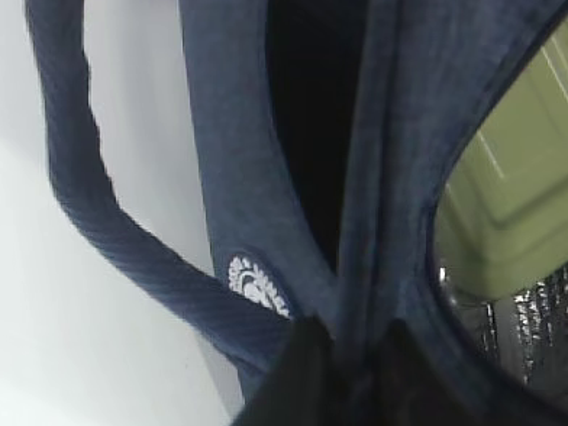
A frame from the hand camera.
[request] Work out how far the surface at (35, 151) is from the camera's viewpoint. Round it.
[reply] The surface at (35, 151) sits about 9in away.
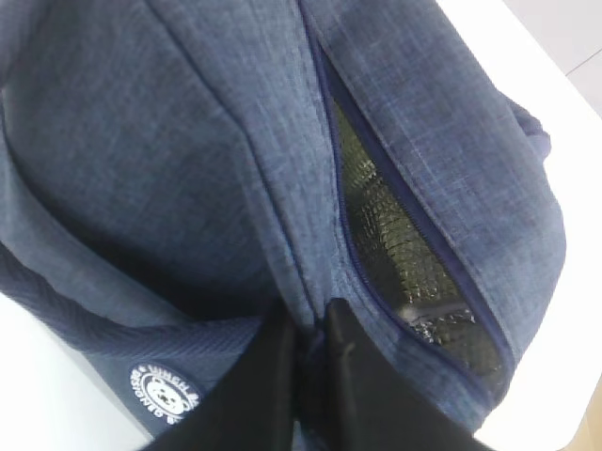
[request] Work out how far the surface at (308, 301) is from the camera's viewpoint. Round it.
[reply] The surface at (308, 301) sits about 4in away.
